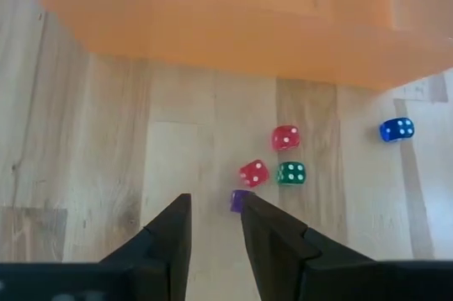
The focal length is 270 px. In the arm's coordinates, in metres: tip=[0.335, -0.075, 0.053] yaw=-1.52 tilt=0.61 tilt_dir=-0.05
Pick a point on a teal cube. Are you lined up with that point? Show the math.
Teal cube: pixel (290, 171)
Going straight down, the gripper lands at: (204, 208)
Gap right in the image ≈ 0.052 m
Gap up in the image ≈ 0.021 m
Image right, in the arm's axes = (cos(yaw), sin(yaw)) = (cos(-1.52), sin(-1.52)) = (0.051, -0.999)
Image up, in the arm's axes = (-sin(yaw), cos(yaw)) = (0.999, 0.051)
Move = gap right · image right + gap up · image up = 0.052 · (0.051, -0.999) + 0.021 · (0.999, 0.051) = (0.024, -0.051) m
Goal = tip + move = (0.335, -0.075) + (0.024, -0.051) = (0.359, -0.126) m
Distance to move = √(0.024² + (-0.051)²) = 0.056 m
Lined up (within 0.02 m)? 0.056 ≥ 0.02, so no
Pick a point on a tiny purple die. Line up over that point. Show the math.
Tiny purple die: pixel (235, 199)
Going straight down, the gripper lands at: (204, 208)
Gap right in the image ≈ 0.017 m
Gap up in the image ≈ 0.005 m
Image right, in the arm's axes = (cos(yaw), sin(yaw)) = (cos(-1.52), sin(-1.52)) = (0.051, -0.999)
Image up, in the arm's axes = (-sin(yaw), cos(yaw)) = (0.999, 0.051)
Move = gap right · image right + gap up · image up = 0.017 · (0.051, -0.999) + 0.005 · (0.999, 0.051) = (0.006, -0.017) m
Goal = tip + move = (0.335, -0.075) + (0.006, -0.017) = (0.341, -0.092) m
Distance to move = √(0.006² + (-0.017)²) = 0.018 m
Lined up already (within 0.02 m)? 0.018 < 0.02, so yes
